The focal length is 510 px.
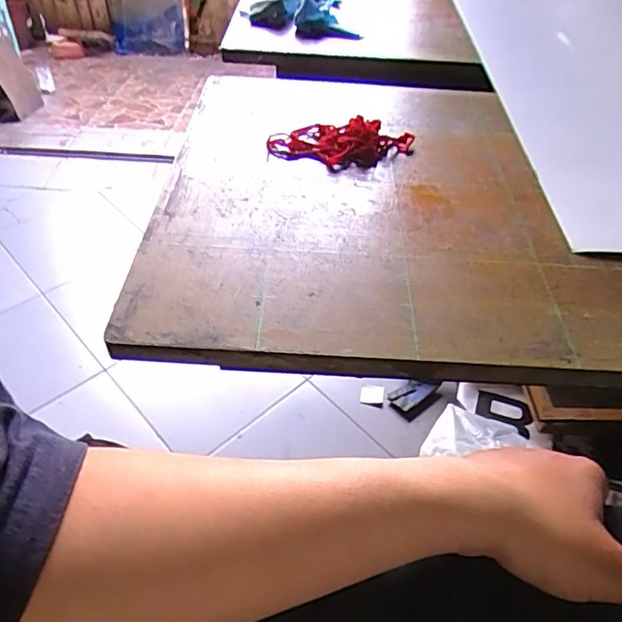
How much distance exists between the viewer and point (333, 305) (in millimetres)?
343

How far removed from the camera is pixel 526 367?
316 millimetres

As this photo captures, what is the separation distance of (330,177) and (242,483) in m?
0.314

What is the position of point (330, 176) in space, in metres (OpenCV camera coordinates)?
(0.018, -0.121, 0.455)

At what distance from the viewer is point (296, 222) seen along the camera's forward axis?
1.311 feet

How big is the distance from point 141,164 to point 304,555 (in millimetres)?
2063

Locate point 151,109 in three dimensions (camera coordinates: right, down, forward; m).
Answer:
(-0.794, -1.008, 2.531)

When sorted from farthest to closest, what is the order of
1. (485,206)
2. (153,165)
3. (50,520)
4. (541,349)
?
1. (153,165)
2. (485,206)
3. (541,349)
4. (50,520)

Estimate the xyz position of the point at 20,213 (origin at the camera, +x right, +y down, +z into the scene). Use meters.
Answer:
(-1.093, -0.367, 1.908)

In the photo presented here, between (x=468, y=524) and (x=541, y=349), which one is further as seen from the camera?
(x=541, y=349)

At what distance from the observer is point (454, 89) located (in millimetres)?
575

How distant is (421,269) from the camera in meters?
0.371

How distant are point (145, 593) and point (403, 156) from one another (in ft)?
1.355

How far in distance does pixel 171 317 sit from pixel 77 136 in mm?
2186

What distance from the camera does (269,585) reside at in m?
0.188

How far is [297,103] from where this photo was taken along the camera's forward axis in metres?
0.606

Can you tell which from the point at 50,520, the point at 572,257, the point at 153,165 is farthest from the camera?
the point at 153,165

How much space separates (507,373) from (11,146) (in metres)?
2.332

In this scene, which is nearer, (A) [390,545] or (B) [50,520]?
(B) [50,520]

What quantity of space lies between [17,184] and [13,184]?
16 millimetres

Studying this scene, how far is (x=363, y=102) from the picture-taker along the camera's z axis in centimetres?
61.9

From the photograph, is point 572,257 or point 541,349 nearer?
point 541,349

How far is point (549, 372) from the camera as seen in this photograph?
0.318 m
